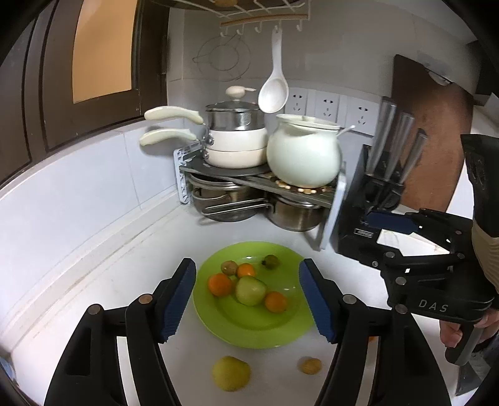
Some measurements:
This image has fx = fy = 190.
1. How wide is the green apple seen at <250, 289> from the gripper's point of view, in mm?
47 mm.
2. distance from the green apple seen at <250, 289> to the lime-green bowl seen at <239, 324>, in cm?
6.0 cm.
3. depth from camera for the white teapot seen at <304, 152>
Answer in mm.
309 mm.
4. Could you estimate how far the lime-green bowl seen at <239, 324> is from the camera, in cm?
25.6 cm.
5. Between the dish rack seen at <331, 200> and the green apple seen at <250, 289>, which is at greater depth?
The dish rack.
